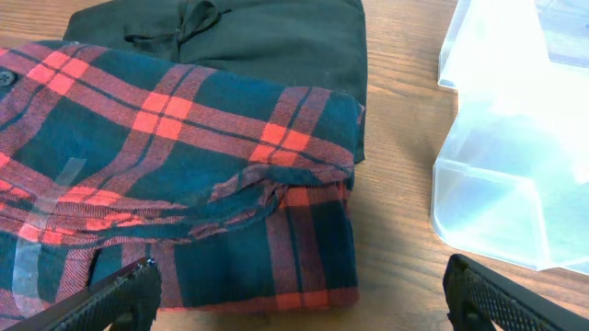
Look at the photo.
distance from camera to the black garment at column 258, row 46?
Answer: About 24.3 cm.
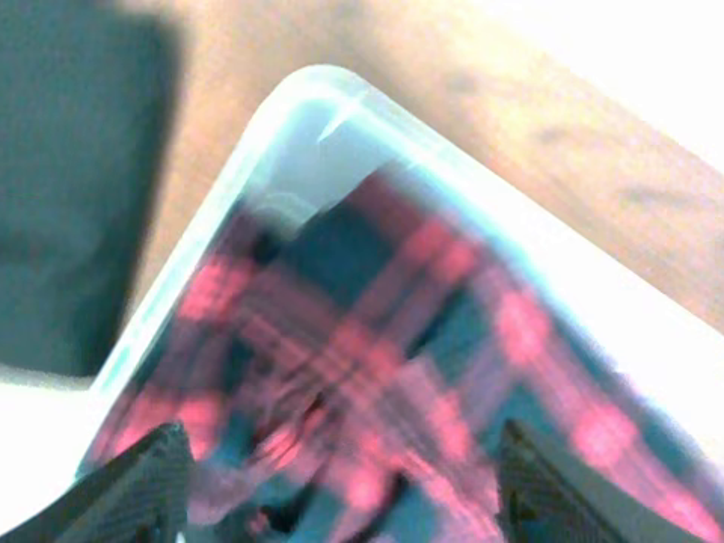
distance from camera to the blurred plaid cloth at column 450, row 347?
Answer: About 22.2 cm.
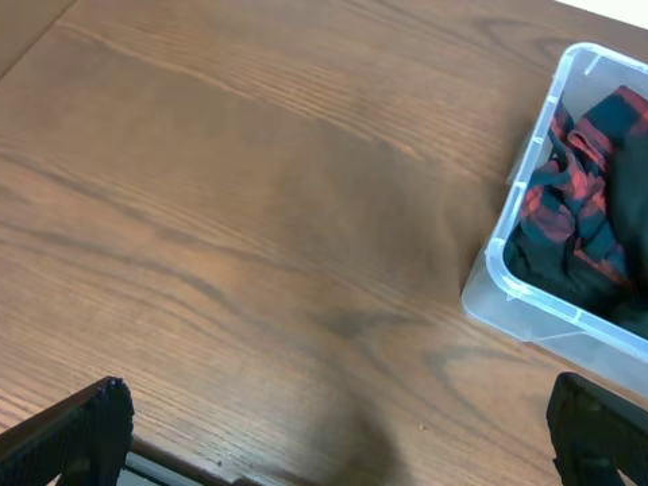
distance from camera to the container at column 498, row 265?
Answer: About 31.9 cm.
